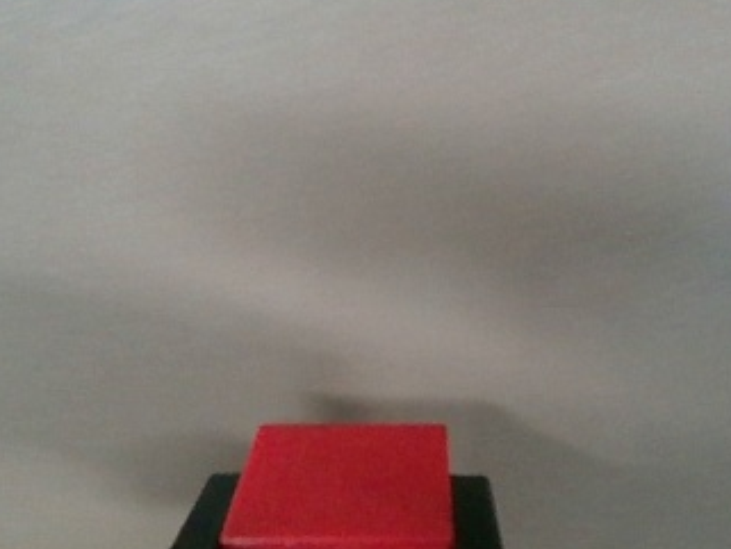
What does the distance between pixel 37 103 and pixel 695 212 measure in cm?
12.4

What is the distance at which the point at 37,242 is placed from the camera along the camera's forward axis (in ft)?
0.561

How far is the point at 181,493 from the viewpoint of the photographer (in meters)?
0.179

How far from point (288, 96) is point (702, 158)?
77mm

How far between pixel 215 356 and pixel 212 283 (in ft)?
0.046

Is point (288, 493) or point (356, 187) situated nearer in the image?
point (288, 493)

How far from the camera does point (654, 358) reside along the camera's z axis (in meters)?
0.166

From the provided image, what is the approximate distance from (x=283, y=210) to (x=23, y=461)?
0.074m

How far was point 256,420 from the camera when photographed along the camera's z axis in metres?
0.174

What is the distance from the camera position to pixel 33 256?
0.172 meters

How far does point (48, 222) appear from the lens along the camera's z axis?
17.0 cm

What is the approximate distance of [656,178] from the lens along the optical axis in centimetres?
15.9

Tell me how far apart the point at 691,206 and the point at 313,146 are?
0.232 feet

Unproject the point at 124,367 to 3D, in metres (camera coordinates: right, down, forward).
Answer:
(-0.047, 0.018, 0.174)

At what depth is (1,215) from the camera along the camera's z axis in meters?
0.170

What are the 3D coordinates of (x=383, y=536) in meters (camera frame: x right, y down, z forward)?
(0.003, 0.038, 0.131)

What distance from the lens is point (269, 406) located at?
173 millimetres

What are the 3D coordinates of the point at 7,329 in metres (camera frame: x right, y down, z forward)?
(-0.069, 0.010, 0.175)

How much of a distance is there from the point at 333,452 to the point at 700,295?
0.242 ft
